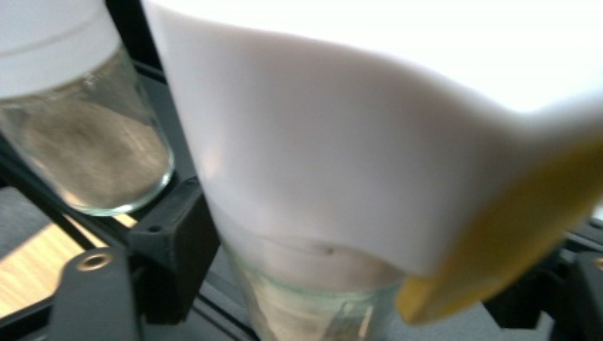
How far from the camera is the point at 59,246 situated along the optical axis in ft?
1.57

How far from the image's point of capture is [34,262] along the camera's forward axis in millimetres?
461
